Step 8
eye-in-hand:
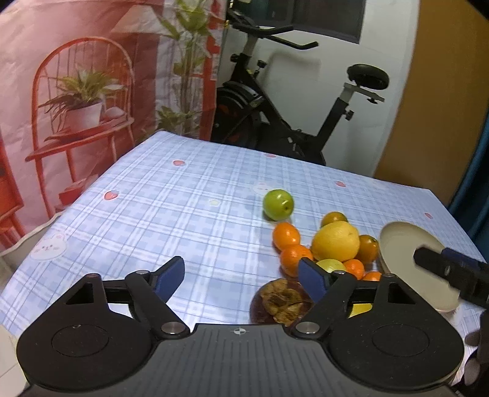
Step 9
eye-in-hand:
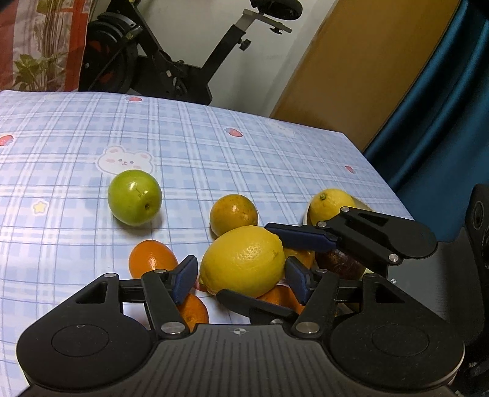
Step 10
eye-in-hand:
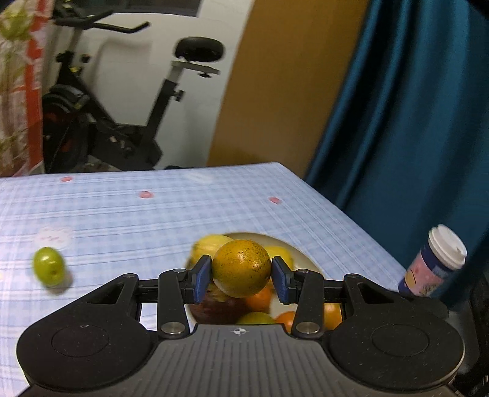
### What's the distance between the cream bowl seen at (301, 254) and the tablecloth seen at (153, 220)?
0.232 metres.

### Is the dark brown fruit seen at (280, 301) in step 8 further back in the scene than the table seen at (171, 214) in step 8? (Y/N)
N.

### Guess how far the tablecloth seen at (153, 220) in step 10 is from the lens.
0.339 metres.

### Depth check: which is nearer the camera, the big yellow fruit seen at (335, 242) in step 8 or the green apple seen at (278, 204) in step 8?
The big yellow fruit.

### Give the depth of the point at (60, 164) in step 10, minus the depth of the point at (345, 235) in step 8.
0.703 metres.

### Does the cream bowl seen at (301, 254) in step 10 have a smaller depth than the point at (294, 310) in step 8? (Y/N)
N.

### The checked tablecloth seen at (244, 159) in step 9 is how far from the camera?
0.319 metres.

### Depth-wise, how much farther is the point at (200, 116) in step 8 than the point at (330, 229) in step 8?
0.866 metres.

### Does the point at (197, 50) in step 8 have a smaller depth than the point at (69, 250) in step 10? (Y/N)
N.

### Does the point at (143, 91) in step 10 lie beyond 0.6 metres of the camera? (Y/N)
Y.

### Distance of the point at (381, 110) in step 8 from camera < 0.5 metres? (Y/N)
N.

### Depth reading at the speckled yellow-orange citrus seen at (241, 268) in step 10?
0.136 metres.

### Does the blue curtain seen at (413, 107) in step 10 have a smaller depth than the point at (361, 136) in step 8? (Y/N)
Y.

